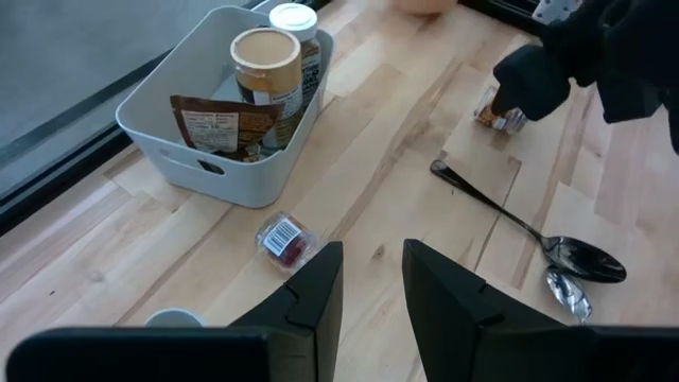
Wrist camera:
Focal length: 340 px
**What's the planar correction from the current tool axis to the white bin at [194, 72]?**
0.166 m left / 0.053 m up

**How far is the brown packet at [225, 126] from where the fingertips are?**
0.203 m

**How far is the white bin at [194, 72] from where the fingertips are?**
0.333 m

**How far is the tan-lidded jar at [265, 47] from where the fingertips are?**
0.239 m

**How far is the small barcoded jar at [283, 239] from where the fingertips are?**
0.176 m

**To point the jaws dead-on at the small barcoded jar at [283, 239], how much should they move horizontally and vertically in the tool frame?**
0.058 m left / 0.072 m down

